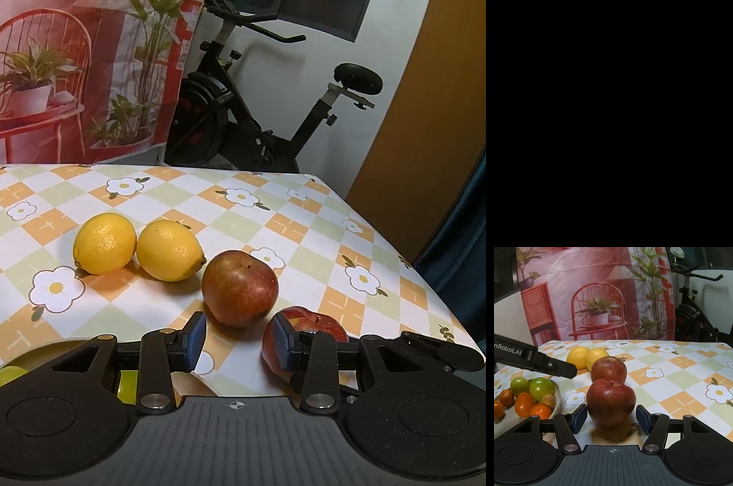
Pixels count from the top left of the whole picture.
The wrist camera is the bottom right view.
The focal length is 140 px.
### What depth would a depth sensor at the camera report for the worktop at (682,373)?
0.259 m

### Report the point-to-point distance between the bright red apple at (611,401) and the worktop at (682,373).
0.200 m

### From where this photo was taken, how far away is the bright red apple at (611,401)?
0.121 m

